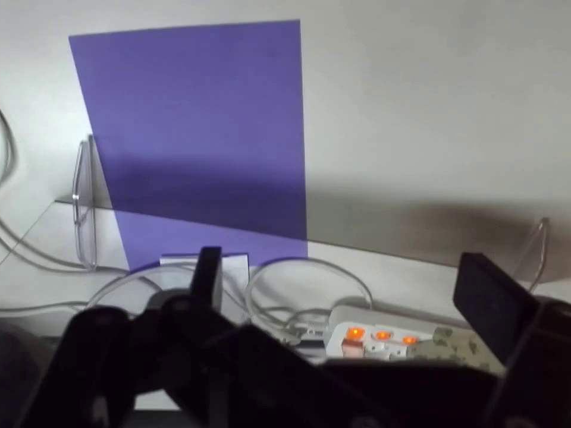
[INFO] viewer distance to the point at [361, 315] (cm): 64
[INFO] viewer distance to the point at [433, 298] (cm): 67
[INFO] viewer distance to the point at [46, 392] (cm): 8
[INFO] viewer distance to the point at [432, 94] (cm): 53
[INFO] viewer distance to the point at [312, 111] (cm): 53
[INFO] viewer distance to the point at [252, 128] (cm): 53
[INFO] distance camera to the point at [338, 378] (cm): 8
